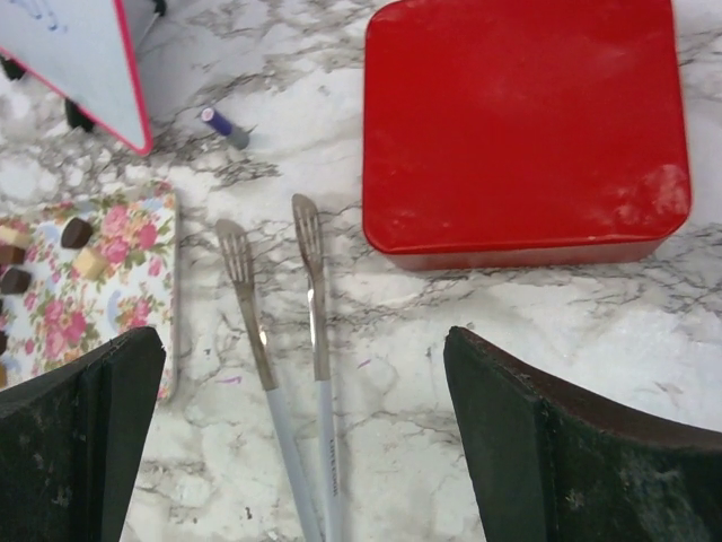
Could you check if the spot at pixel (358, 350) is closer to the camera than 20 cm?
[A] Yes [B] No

B

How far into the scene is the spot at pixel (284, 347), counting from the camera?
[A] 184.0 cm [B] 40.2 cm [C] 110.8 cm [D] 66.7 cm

B

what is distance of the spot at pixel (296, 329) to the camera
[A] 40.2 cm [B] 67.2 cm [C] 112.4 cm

A

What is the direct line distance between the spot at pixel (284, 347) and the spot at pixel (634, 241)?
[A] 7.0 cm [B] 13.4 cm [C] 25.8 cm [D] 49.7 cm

C

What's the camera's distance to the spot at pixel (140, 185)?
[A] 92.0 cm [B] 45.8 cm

B

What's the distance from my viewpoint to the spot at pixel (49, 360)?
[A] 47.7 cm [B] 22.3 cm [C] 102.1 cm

A

